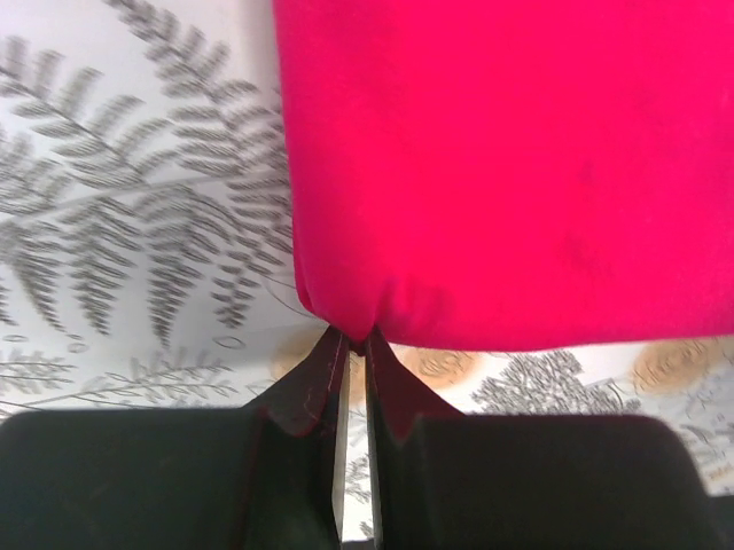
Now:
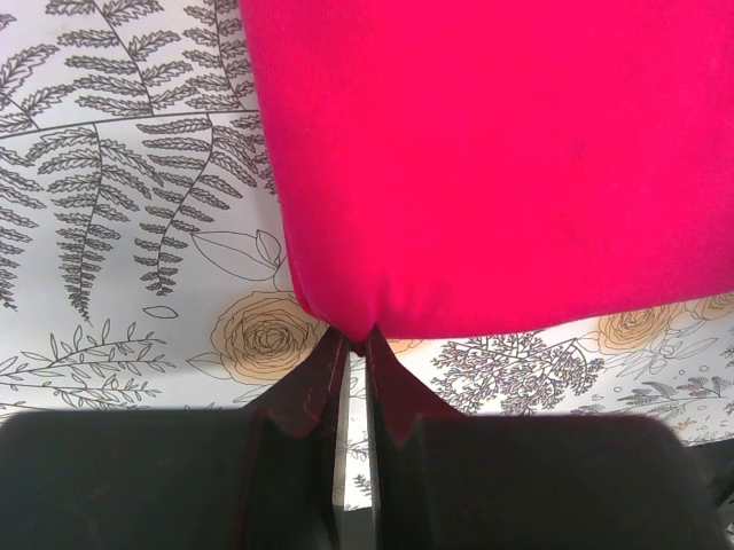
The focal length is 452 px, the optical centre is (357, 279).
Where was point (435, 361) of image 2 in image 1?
[473, 395]
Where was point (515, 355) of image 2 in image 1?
[551, 393]
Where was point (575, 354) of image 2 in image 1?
[611, 395]
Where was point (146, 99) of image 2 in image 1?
[236, 162]
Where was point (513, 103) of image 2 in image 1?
[556, 167]
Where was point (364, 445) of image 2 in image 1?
hidden
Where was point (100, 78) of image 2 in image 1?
[200, 145]
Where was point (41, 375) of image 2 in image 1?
[121, 394]
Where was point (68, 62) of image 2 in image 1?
[176, 133]
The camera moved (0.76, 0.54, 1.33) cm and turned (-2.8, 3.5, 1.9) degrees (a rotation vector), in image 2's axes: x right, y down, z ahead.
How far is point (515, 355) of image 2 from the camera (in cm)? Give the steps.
Match in image 1: (551, 393)
Lens distortion: small
With the camera's turn undone = (551, 393) rotated by (2.8, -3.5, -1.9) degrees = (520, 362)
Parallax in y = 362 - 355 = 7 px, too small to triangulate
Depth by eye ≈ 17.9 cm
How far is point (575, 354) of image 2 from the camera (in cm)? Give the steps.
Match in image 1: (611, 395)
Lens distortion: small
With the camera's turn undone = (611, 395) rotated by (2.8, -3.5, -1.9) degrees = (577, 361)
Parallax in y = 361 - 354 = 7 px, too small to triangulate
Depth by eye ≈ 18.7 cm
